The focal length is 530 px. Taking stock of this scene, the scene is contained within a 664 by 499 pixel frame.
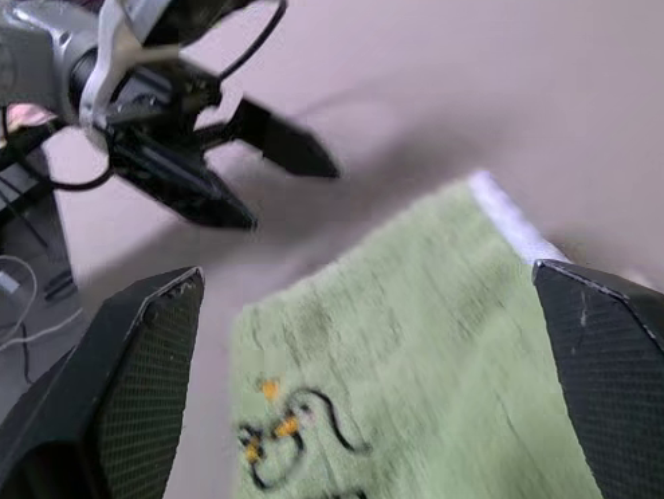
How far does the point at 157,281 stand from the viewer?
89 millimetres

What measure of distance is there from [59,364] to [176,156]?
181 millimetres

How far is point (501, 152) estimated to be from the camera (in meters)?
0.249

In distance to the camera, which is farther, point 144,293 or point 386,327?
point 386,327

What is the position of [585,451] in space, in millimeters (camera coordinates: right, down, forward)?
(41, 33, 87)

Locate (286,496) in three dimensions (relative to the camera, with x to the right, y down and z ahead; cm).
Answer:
(-1.5, 8.1, 17.3)

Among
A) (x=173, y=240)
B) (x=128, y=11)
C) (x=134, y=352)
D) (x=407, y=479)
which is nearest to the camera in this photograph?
(x=134, y=352)

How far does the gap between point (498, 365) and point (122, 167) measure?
187 millimetres

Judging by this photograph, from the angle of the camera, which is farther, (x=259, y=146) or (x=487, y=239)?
(x=259, y=146)

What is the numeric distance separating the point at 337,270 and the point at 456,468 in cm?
9.8

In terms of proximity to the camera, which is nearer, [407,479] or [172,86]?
[407,479]

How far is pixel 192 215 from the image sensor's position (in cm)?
23.6

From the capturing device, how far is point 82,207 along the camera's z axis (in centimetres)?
43.8

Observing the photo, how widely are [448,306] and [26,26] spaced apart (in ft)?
0.866

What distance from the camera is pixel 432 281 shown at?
0.650 feet

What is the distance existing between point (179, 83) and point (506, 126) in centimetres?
16.1

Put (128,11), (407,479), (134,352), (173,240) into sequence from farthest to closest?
(173,240) > (128,11) > (407,479) > (134,352)

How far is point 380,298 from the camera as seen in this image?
0.206 metres

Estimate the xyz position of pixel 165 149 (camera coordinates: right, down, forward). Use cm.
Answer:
(-7.5, -4.5, 23.8)

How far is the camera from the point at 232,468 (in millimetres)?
196

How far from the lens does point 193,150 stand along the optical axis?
0.854ft

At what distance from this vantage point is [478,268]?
7.43 inches

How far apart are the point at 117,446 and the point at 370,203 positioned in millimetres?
214
